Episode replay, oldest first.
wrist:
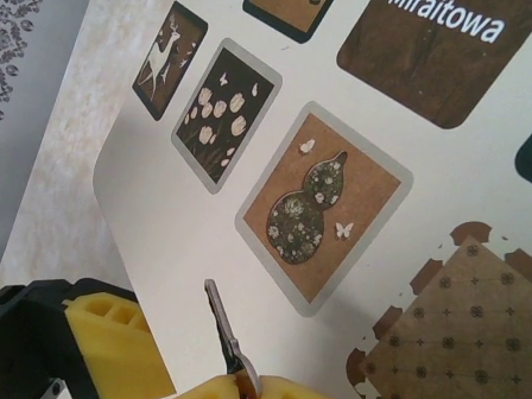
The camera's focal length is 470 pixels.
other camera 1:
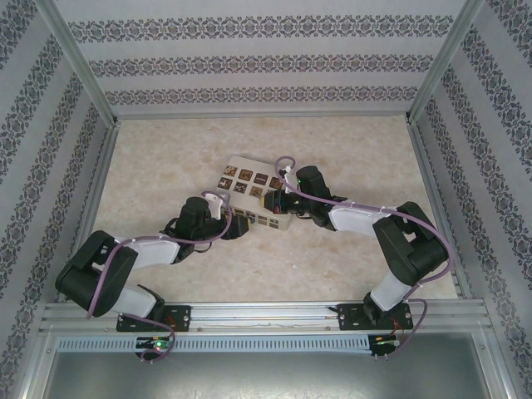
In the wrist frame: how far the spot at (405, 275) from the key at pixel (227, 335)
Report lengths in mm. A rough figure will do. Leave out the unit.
37
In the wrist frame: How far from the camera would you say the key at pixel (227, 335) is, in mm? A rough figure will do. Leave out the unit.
94
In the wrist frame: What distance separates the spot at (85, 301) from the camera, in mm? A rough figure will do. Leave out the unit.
193
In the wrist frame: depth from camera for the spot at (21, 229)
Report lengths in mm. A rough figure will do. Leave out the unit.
536
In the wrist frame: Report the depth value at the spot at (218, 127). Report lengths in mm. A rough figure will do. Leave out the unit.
144
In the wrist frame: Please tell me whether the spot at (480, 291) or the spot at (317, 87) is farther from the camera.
spot at (317, 87)
